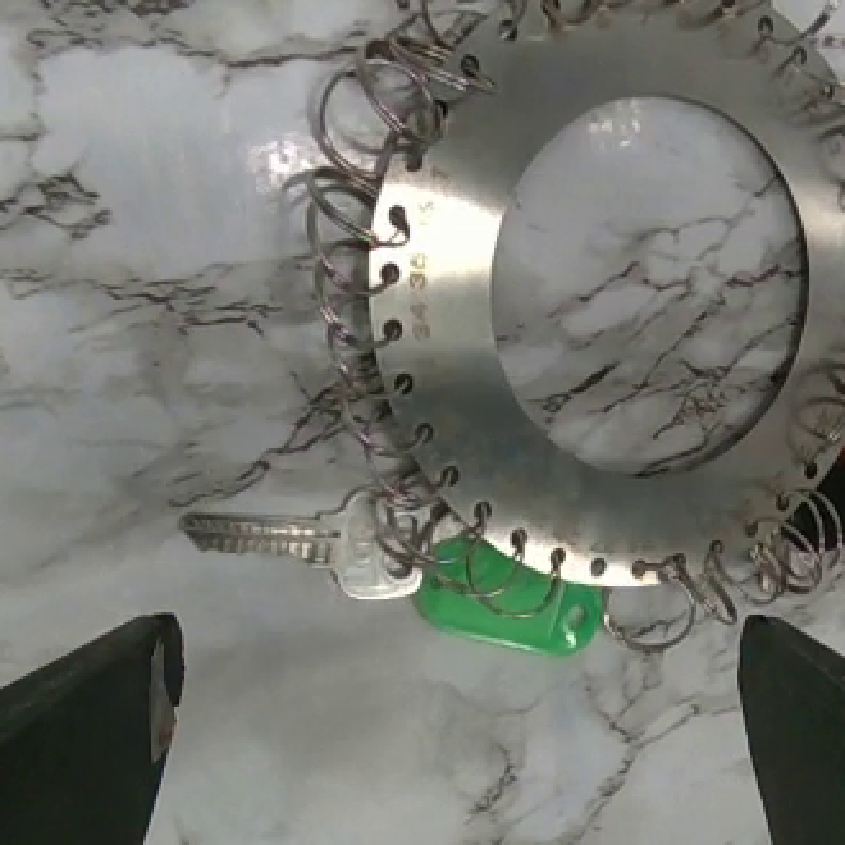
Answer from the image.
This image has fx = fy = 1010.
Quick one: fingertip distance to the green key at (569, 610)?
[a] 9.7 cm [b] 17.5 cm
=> [a] 9.7 cm
